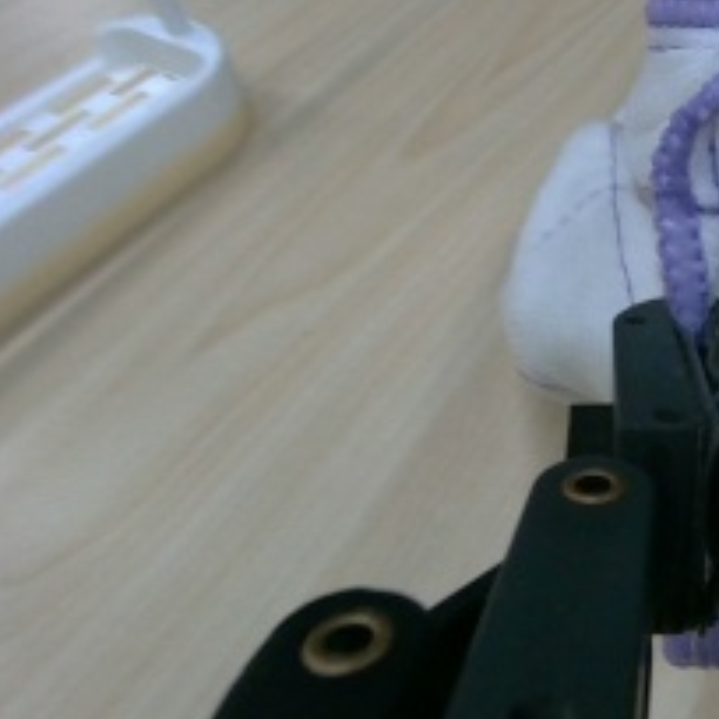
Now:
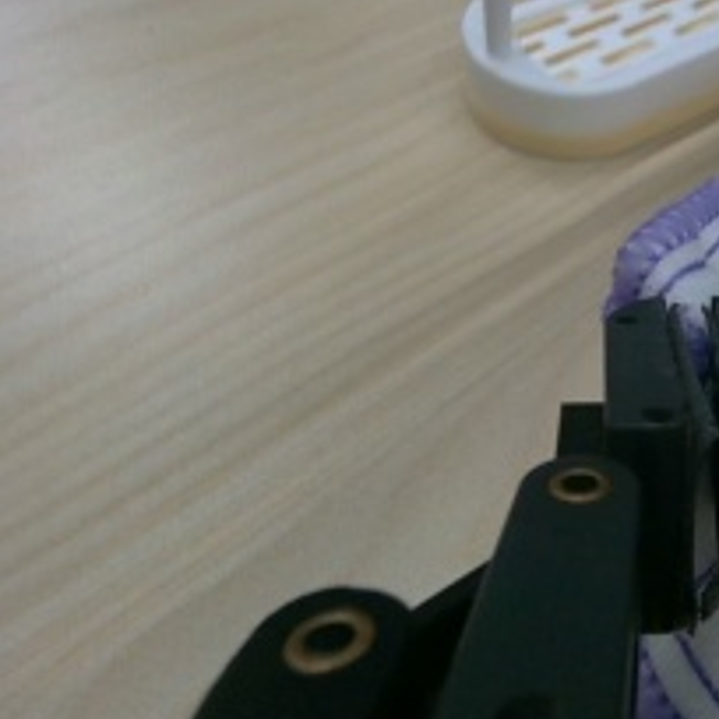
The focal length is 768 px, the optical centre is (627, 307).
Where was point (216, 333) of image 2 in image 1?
out of view
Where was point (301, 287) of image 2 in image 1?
out of view
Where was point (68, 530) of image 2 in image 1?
out of view
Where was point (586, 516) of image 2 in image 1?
on the gripper
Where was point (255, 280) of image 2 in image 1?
out of view
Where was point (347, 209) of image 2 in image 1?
out of view
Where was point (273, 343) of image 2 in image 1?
out of view
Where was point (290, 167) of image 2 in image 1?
out of view
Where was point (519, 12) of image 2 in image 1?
out of view
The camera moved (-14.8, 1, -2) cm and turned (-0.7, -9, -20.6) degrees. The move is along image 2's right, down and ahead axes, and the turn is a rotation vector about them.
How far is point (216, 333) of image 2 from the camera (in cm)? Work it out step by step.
Match in image 1: out of view, so can't triangulate
Estimated depth ≈ 18.3 cm
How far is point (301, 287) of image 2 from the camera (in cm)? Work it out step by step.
Match in image 1: out of view, so can't triangulate
Estimated depth ≈ 19.3 cm
